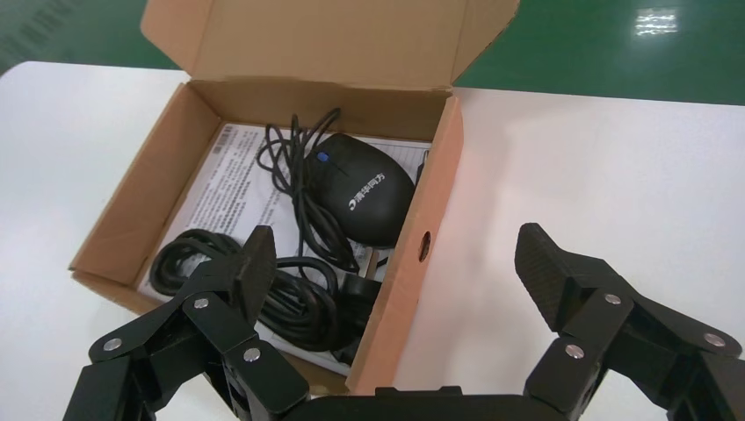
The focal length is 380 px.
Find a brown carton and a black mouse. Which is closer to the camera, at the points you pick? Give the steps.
Brown carton: at (285, 57), depth ≈ 27.6 cm
Black mouse: at (360, 181), depth ≈ 23.2 cm
Depths: 23.2 < 27.6
Closer to the camera: black mouse
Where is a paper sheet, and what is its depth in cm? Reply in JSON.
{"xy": [234, 202], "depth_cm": 30.5}
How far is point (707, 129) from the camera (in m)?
0.213
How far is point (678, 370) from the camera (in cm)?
8.8
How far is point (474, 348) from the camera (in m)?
0.213
